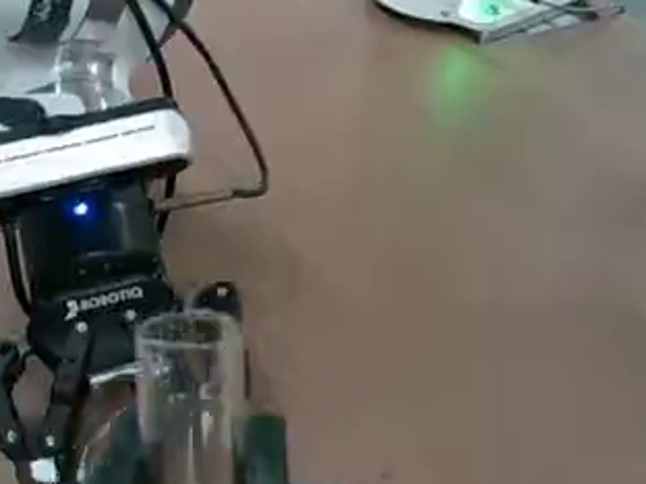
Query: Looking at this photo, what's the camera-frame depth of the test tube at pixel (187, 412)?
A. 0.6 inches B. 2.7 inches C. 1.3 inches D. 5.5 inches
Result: D
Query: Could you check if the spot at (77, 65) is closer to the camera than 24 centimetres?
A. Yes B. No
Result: B
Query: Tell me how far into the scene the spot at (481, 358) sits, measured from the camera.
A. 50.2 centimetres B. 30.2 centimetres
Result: A
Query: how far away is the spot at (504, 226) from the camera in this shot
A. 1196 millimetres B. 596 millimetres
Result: B
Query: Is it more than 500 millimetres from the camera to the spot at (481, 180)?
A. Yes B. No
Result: A
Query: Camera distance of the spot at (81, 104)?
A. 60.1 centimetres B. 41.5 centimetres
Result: B
